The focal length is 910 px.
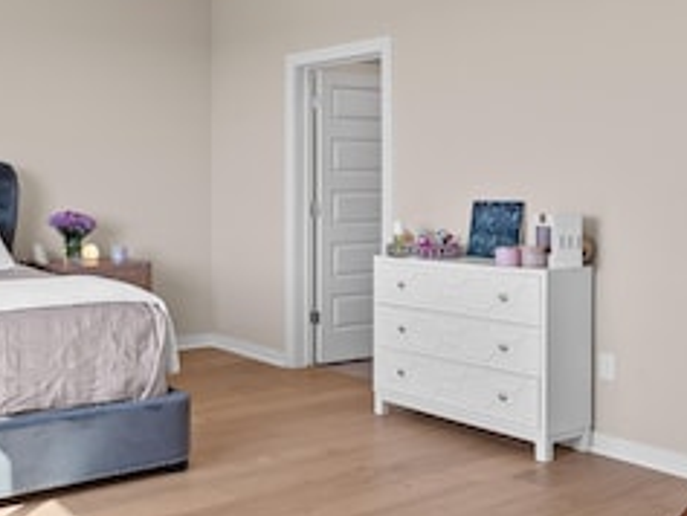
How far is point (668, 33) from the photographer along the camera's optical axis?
415cm

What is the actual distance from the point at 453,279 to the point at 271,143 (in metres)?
1.96

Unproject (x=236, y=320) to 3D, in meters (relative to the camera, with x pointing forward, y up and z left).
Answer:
(6.42, -0.43, 0.77)

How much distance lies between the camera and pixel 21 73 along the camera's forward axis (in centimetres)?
541

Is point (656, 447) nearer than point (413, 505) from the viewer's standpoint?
No

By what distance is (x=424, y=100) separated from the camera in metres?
5.12

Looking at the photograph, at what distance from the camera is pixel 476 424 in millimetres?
4581

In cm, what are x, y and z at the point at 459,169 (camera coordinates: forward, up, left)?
(498, 47, -56)

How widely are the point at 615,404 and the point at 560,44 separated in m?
1.63

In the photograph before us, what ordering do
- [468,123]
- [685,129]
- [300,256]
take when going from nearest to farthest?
[685,129], [468,123], [300,256]

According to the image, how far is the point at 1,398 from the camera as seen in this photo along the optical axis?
128 inches

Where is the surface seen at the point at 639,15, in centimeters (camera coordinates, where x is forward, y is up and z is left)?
(423, 105, -122)

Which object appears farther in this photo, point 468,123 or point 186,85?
point 186,85

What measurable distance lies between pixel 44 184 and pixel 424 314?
8.32 feet

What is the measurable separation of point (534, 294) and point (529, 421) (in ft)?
1.86

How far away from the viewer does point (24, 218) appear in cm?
549

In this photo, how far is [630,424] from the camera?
14.6 ft

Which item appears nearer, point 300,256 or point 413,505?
point 413,505

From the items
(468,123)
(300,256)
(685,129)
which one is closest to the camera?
(685,129)

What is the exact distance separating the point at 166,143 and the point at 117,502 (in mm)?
3328

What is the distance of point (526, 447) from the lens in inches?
179

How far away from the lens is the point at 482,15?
189 inches

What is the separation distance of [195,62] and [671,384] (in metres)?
3.68
